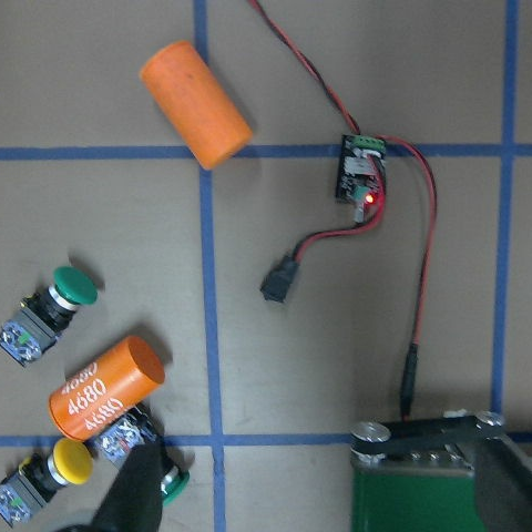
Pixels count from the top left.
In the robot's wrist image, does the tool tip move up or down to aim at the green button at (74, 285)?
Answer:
up
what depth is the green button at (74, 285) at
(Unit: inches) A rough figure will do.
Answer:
about 16 inches
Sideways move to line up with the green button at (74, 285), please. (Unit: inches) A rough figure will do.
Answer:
7 inches left
